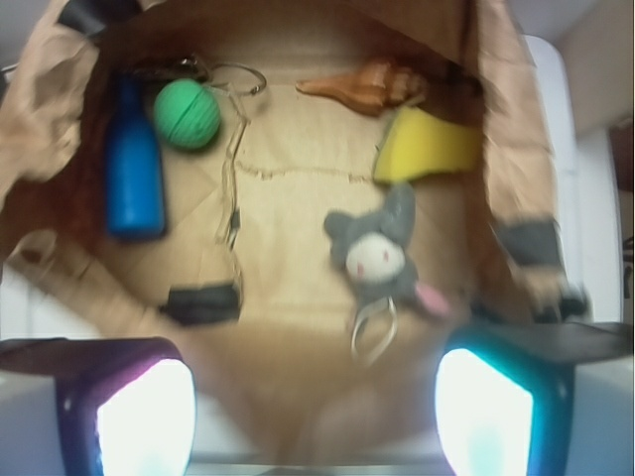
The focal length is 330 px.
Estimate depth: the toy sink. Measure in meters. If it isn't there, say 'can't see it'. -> can't see it
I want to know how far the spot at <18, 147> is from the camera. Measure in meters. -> 0.138 metres.
